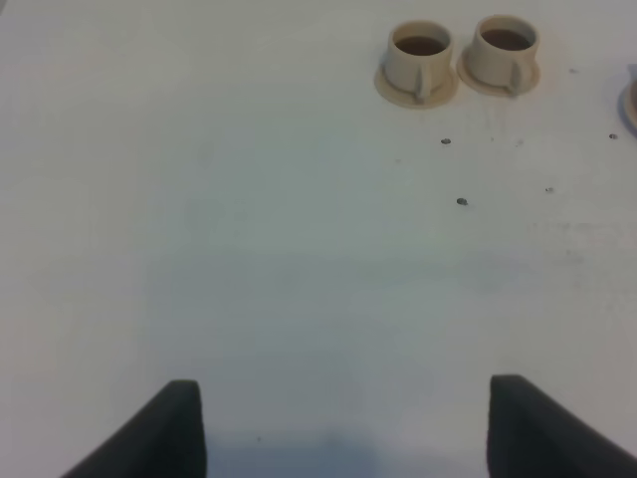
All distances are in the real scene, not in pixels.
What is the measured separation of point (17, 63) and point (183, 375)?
10.75 inches

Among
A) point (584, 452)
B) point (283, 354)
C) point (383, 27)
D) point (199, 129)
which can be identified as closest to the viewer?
point (584, 452)

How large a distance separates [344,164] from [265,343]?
13.4cm

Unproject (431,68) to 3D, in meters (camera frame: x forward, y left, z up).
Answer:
(0.415, -0.078, 0.114)

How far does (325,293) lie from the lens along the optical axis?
0.336 metres

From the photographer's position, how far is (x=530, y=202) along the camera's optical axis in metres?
0.380

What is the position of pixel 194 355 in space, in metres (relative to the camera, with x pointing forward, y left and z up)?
(0.312, 0.063, -0.061)

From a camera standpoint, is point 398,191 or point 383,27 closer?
point 398,191

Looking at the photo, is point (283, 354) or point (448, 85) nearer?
point (283, 354)

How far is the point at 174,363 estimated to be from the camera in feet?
1.014

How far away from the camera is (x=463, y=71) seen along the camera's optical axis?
0.448 m

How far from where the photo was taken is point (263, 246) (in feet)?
1.156

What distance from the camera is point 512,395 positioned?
0.110m

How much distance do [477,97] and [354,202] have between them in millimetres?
134

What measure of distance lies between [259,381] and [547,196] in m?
0.215

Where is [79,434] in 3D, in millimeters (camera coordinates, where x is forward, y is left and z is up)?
(287, 112, -94)

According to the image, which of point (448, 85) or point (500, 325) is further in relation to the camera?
point (448, 85)

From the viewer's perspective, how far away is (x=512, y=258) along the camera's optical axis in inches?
13.96

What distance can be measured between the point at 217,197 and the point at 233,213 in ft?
0.052

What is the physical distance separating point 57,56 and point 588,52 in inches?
15.59

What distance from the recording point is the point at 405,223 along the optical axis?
14.42 inches

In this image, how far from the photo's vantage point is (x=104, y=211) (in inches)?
14.25

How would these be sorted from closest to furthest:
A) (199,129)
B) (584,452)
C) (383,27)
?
(584,452)
(199,129)
(383,27)
